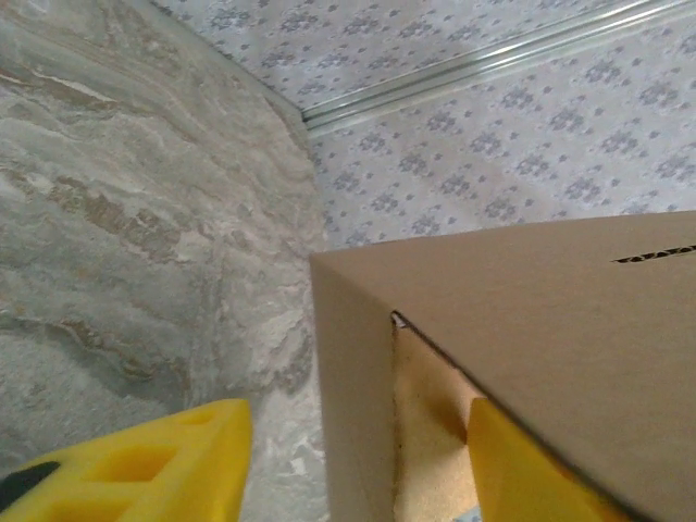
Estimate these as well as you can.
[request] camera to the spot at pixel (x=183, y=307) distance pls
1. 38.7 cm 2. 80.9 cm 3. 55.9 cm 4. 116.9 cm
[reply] 1
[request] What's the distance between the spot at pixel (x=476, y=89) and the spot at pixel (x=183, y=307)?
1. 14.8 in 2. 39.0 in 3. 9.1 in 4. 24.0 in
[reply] 4
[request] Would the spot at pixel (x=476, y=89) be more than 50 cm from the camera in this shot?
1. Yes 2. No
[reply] 1
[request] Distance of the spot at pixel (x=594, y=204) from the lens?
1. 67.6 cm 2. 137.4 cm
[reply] 1
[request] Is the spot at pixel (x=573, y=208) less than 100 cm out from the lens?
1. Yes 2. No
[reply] 1
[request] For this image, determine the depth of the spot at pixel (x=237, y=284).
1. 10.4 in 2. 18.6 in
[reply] 2
